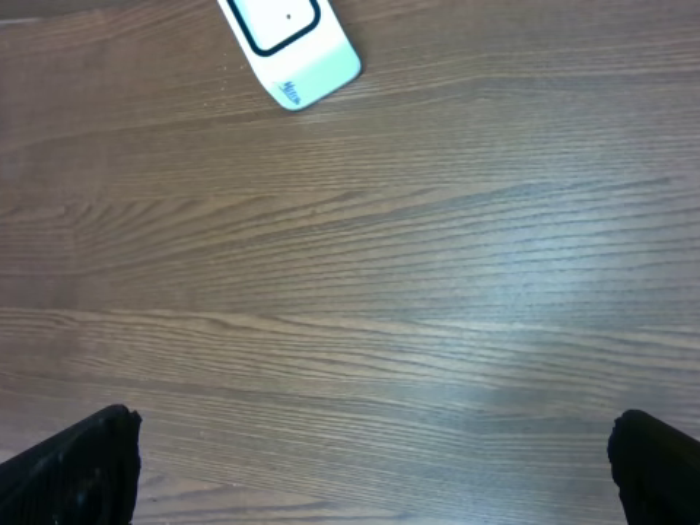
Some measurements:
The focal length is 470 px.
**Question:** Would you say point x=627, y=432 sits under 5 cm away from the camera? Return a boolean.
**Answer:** False

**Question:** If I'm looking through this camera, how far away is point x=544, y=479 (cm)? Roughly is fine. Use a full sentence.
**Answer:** The camera is separated from point x=544, y=479 by 36 cm.

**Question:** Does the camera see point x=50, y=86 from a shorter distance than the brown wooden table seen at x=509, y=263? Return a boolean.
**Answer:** False

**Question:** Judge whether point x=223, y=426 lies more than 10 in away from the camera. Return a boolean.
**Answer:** True

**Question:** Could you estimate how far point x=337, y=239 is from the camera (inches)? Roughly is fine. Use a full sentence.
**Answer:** Seen from the camera, point x=337, y=239 lies at a depth of 18 in.

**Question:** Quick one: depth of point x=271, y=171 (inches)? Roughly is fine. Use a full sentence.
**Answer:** Point x=271, y=171 has a depth from the camera of 19 in.

